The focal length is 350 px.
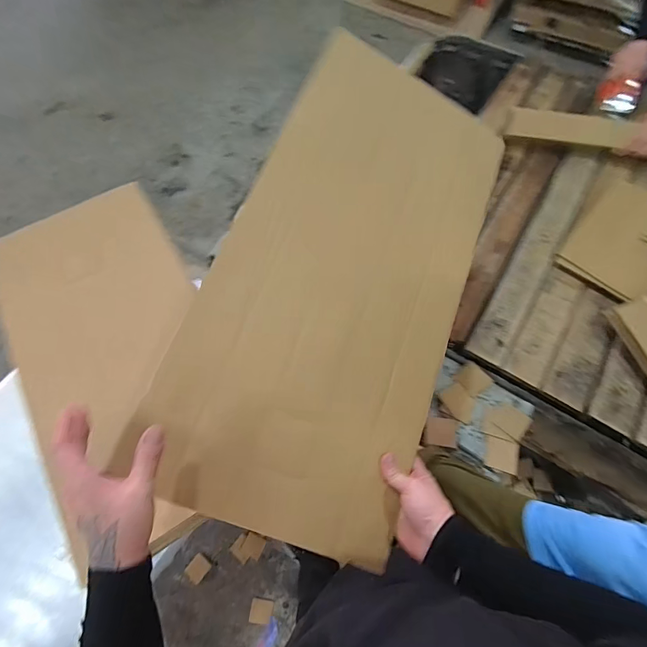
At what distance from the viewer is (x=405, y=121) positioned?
583 millimetres

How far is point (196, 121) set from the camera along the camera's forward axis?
1922 millimetres

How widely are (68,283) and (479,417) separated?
92.8cm

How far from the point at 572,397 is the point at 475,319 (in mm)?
272

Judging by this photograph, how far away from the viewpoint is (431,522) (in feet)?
1.293

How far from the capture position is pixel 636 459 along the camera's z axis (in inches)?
32.15

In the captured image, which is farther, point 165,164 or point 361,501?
point 165,164

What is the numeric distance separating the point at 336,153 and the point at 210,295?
29.3 cm

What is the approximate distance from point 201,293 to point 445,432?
2.113 ft

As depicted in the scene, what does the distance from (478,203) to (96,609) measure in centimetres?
68.7

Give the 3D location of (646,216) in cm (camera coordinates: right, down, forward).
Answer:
(88.3, -29.2, 95.8)

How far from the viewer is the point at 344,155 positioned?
53.6 cm

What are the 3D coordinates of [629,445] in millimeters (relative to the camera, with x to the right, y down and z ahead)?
(706, 282, 808)

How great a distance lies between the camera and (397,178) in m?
0.556

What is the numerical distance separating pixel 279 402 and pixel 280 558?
102.5cm

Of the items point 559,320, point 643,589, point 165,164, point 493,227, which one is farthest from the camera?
point 165,164

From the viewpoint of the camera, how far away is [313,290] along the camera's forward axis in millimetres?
480

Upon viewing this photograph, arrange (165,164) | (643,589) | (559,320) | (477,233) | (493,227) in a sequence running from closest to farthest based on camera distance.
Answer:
(643,589) → (477,233) → (559,320) → (493,227) → (165,164)

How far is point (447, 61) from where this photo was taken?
4.711 ft

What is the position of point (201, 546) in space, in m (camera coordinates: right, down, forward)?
(-0.419, 0.766, 1.201)

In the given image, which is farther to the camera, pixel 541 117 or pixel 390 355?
pixel 541 117

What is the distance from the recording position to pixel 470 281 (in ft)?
2.995

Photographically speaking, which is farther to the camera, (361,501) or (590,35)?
(590,35)
